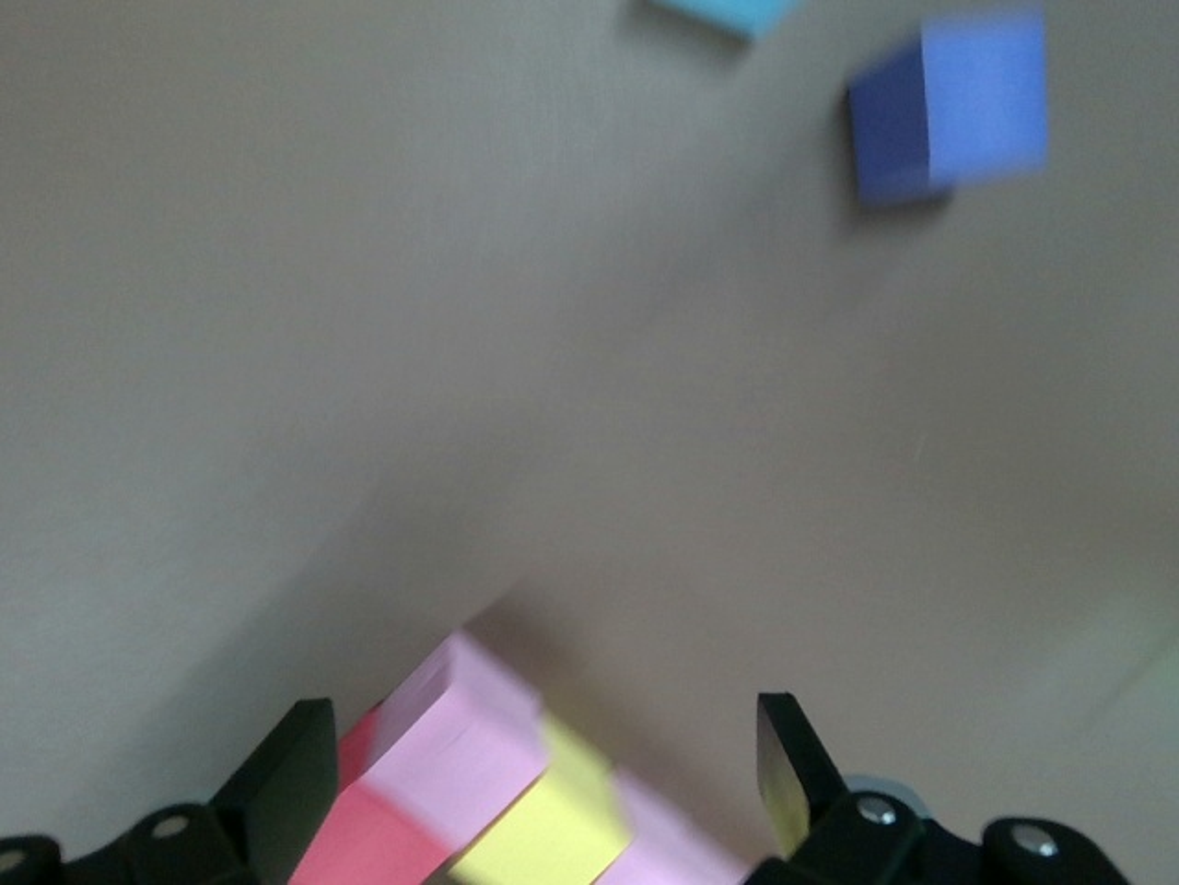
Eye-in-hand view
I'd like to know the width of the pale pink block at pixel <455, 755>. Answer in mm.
around 87 millimetres
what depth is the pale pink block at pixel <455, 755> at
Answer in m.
around 0.323 metres
